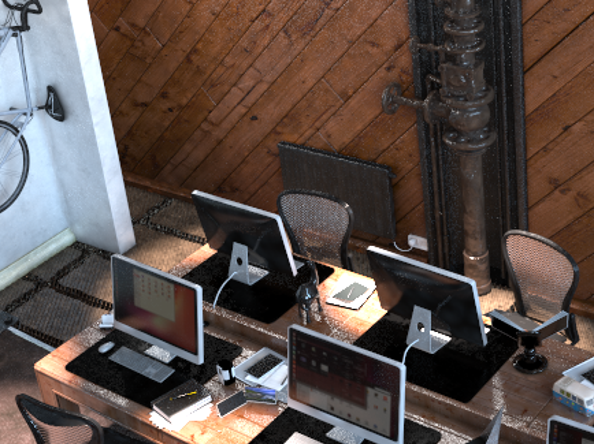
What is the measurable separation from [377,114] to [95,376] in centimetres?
285

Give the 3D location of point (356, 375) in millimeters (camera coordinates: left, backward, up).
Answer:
(-300, -6160, -766)

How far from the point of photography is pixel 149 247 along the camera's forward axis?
9.75m

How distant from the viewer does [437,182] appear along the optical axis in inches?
338

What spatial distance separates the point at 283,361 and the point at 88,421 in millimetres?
1231

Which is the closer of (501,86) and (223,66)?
(501,86)

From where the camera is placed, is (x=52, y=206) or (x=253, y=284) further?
(x=52, y=206)

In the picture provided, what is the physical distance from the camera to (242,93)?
30.8ft

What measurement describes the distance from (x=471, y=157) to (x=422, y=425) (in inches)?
91.0

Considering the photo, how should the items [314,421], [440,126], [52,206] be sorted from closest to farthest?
[314,421] → [440,126] → [52,206]

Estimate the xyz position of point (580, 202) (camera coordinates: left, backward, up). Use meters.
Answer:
(-1.86, -7.94, 0.13)

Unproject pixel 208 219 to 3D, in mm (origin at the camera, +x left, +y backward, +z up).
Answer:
(562, -7761, 21)

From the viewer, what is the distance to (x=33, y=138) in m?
9.42

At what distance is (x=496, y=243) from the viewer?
8858 millimetres

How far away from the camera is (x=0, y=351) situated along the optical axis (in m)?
8.73

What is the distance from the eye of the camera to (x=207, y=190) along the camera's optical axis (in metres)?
10.2

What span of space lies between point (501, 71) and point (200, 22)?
2.59m

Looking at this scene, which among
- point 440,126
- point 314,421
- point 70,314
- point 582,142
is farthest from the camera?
point 70,314

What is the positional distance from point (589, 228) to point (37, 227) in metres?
4.32

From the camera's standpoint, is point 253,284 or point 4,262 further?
point 4,262

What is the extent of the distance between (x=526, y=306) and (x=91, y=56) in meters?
3.68

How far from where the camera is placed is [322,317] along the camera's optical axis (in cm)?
737

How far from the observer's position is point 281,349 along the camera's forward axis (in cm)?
712
